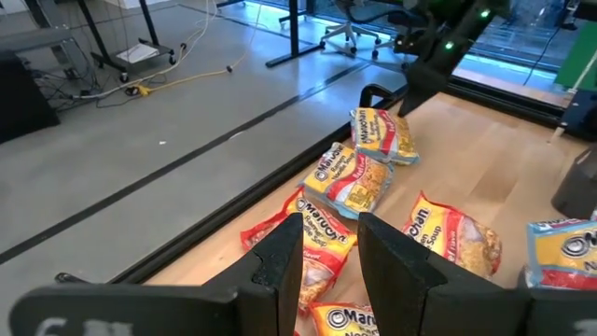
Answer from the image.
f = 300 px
Prompt: Is moving up or moving down in the wrist cam view what aims the gripper at the crinkly red-and-yellow Maruchan packet seen at x=340, y=318?
Response: down

Prompt: How close are the fingertips to the red Maruchan packet seen at x=328, y=239, distance-wise?
Response: about 0.273 m

Prompt: Which way should the end effector shift to line up with the crinkly red-and-yellow Maruchan packet seen at x=340, y=318, left or right?
Response: right

Prompt: How far away does the crinkly red-and-yellow Maruchan packet seen at x=340, y=318 sit from the point where this was shot?
Response: about 0.303 m

